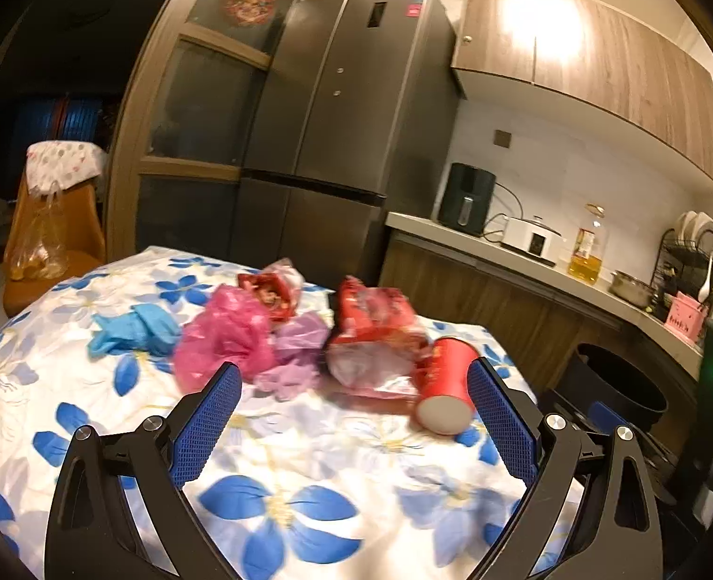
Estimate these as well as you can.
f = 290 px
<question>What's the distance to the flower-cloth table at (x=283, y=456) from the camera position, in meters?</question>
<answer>The flower-cloth table at (x=283, y=456) sits about 0.184 meters away.</answer>
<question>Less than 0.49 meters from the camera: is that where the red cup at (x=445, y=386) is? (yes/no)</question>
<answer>Yes</answer>
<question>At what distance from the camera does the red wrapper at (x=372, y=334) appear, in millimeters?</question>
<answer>Looks like 250 millimeters.</answer>
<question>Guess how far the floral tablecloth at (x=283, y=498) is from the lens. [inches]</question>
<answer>Somewhere near 5.9 inches.</answer>
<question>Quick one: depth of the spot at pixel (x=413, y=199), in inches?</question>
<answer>Estimated at 45.3 inches.</answer>
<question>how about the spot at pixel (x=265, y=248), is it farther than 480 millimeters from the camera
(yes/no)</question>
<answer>Yes</answer>
